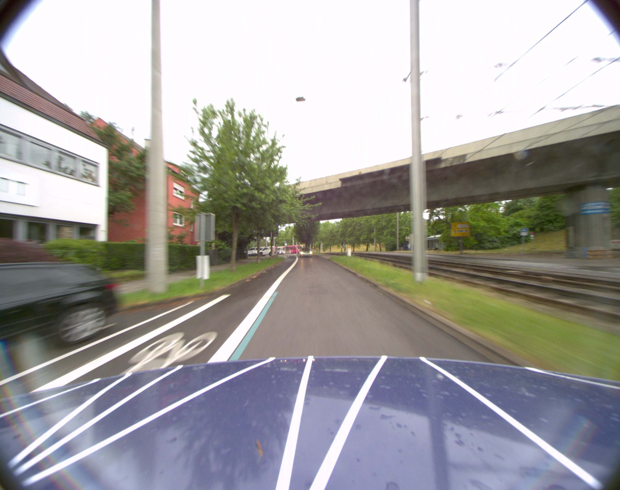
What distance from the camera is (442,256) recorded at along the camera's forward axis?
30668 millimetres

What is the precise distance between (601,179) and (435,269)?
55.4 feet

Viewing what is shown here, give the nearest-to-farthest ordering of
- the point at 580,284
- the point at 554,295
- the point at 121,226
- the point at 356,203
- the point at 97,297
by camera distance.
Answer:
1. the point at 97,297
2. the point at 554,295
3. the point at 580,284
4. the point at 121,226
5. the point at 356,203

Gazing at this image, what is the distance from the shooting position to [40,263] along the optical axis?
729cm

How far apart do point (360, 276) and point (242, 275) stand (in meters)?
6.05

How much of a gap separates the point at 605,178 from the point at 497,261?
9.36 m

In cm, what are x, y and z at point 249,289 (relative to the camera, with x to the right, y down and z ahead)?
(-254, 171, 897)

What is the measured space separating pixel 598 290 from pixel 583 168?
17450 mm

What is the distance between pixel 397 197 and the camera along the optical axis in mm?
26067

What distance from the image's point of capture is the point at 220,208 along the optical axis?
10858mm

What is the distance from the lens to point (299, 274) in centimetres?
1260

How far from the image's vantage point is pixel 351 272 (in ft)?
41.1

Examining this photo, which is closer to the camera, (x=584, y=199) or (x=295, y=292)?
(x=295, y=292)

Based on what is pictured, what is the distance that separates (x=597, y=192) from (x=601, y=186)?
1.86ft

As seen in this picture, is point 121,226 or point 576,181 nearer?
point 121,226

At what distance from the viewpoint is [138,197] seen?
18917mm

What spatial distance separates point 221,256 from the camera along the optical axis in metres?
19.6

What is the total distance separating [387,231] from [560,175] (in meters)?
40.7

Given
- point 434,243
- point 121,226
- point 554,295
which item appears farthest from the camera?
point 434,243

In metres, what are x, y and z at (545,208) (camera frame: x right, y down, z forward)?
(45.40, -7.60, 42.25)

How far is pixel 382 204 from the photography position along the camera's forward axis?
27.3 meters

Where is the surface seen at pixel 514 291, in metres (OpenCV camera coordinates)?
(6.93, 1.50, 7.43)

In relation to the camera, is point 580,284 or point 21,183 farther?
point 21,183
